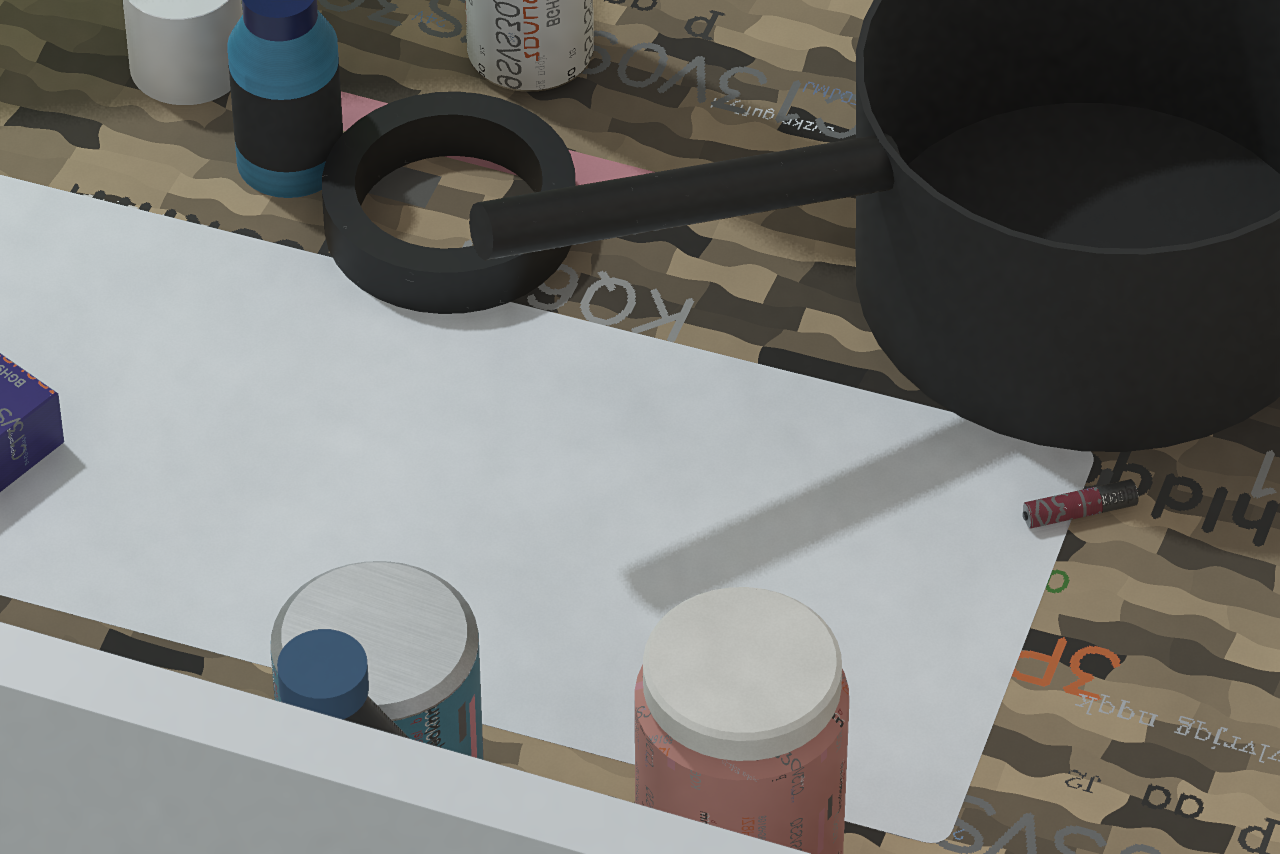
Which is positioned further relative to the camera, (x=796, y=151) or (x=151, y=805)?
(x=796, y=151)

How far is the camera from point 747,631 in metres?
1.900

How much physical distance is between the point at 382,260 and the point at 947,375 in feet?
0.757

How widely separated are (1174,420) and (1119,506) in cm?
4.3

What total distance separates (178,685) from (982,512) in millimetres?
704

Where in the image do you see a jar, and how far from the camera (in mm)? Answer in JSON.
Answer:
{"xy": [745, 719], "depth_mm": 1873}

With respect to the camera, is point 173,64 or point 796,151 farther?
point 173,64

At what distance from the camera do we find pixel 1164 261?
2.049 metres

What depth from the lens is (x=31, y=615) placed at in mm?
2078

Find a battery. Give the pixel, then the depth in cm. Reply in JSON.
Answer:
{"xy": [1080, 503], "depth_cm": 210.2}

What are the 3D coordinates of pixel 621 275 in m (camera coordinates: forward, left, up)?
(2.197, 0.007, 0.061)

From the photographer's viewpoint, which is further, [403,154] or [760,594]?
[403,154]

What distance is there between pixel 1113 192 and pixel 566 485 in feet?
0.889

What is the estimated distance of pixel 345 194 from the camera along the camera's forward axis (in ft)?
7.198

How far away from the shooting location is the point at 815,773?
1894 mm

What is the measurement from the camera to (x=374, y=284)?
2183 millimetres

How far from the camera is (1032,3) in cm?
221.3

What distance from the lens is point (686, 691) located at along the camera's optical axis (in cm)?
188.2

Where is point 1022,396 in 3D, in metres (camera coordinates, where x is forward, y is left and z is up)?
(2.117, -0.149, 0.012)
